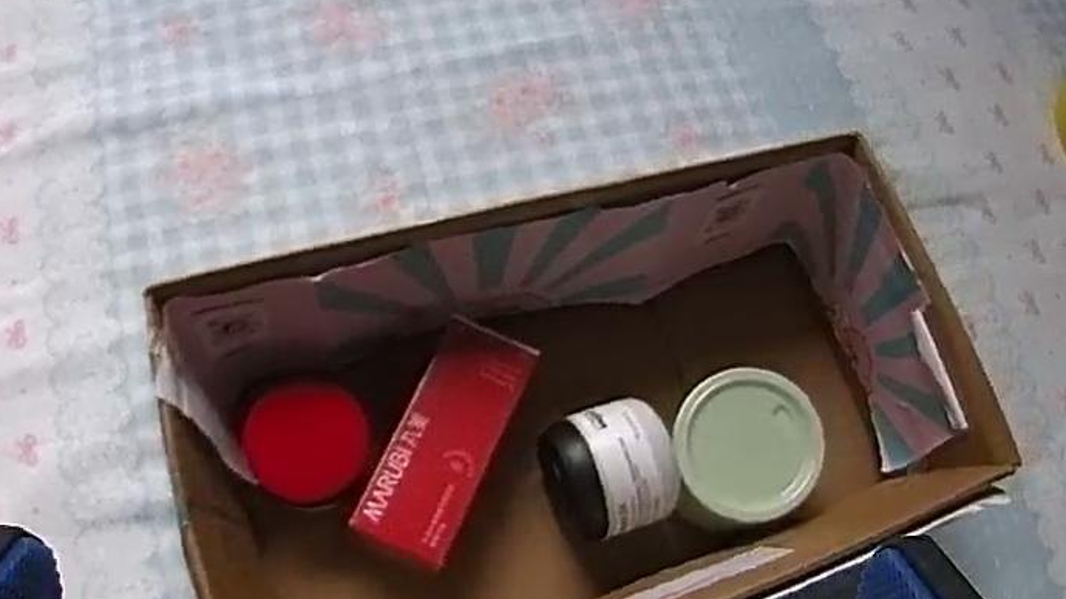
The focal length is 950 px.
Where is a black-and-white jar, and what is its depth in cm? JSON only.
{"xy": [611, 468], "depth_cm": 37.2}
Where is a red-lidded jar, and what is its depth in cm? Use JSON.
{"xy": [302, 440], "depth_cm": 38.0}
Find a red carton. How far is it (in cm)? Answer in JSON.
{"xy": [447, 468], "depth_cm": 38.0}
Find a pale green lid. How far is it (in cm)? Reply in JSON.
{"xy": [751, 446], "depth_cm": 39.0}
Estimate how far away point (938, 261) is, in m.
0.482
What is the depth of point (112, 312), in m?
0.441
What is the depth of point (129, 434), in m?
0.417
